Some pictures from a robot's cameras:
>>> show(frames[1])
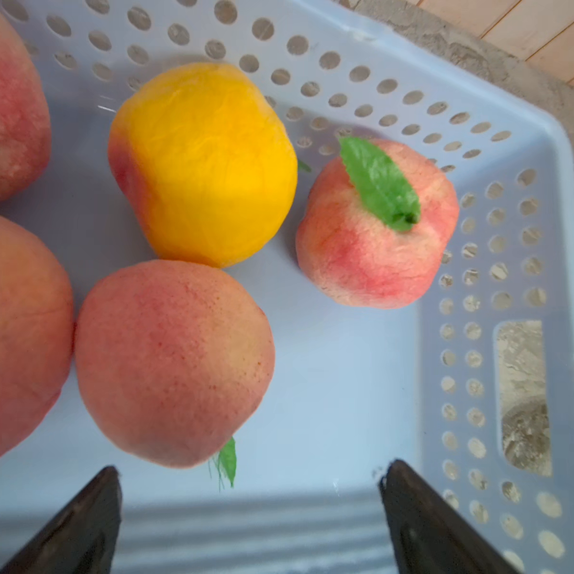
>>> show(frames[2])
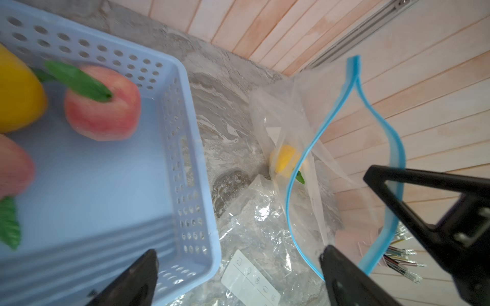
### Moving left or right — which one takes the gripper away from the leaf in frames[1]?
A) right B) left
B

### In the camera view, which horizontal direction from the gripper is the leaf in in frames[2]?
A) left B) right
A

